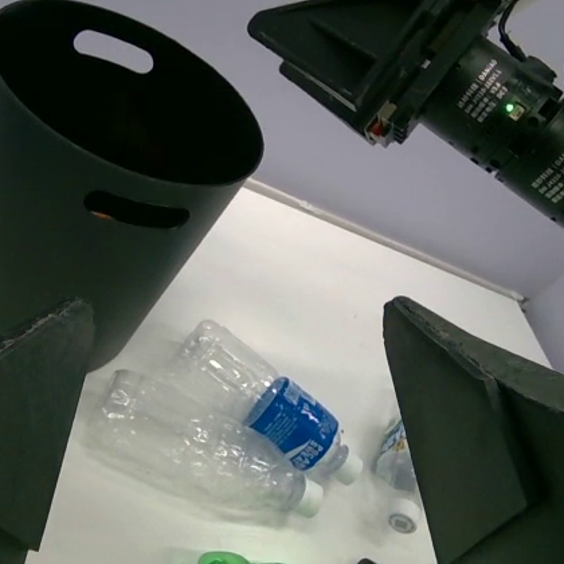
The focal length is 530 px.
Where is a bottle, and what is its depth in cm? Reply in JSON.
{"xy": [149, 430], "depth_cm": 44.7}
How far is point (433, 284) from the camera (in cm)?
91.3
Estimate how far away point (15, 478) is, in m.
0.102
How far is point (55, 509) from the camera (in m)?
0.384
